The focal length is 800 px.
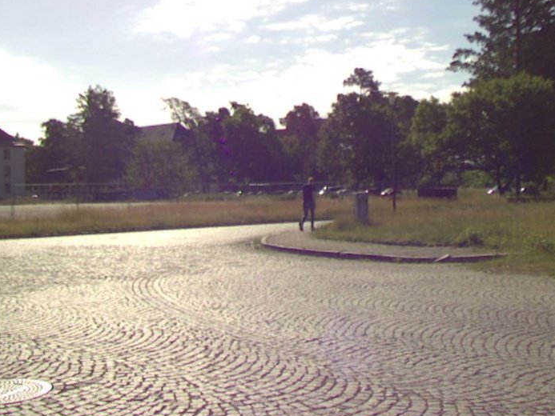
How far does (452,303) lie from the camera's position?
9.14m

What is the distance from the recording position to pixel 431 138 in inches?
2948

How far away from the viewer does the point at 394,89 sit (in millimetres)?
33282

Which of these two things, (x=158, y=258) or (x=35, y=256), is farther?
(x=35, y=256)

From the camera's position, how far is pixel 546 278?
442 inches

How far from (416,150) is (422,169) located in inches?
118

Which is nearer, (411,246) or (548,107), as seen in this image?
(411,246)

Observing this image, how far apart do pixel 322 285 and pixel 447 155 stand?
65163 millimetres

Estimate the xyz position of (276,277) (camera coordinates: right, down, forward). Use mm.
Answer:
(-20, 1011, 12061)

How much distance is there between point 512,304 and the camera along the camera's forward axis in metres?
9.07

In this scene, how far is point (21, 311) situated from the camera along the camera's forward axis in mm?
9374

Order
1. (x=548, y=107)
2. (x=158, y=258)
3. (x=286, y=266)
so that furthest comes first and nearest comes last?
1. (x=548, y=107)
2. (x=158, y=258)
3. (x=286, y=266)

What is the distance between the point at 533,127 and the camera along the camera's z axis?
70.6 m

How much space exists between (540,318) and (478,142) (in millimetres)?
65765

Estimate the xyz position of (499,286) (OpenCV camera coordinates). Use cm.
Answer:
(285, 99, 1054)

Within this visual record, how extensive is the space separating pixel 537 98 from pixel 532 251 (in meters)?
59.1

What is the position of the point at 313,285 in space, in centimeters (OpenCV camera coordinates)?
(48, 103, 1106)

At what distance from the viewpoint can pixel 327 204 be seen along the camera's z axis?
4594 centimetres

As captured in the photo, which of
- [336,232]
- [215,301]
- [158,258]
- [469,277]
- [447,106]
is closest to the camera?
[215,301]

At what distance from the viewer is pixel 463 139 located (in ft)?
245

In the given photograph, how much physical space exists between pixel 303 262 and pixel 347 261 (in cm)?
80

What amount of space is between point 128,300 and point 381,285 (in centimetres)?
344

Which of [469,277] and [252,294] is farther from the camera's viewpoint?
[469,277]
